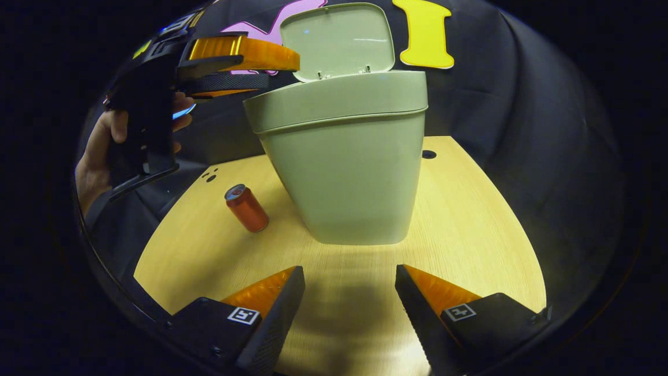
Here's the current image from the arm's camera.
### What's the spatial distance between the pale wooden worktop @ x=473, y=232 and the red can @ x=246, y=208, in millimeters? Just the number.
438

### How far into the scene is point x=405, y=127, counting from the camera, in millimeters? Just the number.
150

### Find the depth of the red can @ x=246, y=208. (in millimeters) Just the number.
347

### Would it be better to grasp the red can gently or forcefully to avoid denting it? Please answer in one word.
Gently

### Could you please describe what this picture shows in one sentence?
A wide-angle view from a gripper shows a pale green bin with its lid open and a red can on a light wooden table, with another gripper held by a hand on the left and dark fabric behind.

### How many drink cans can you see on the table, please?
There is one drink can on the table.

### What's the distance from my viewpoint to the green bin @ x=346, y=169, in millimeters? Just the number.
194

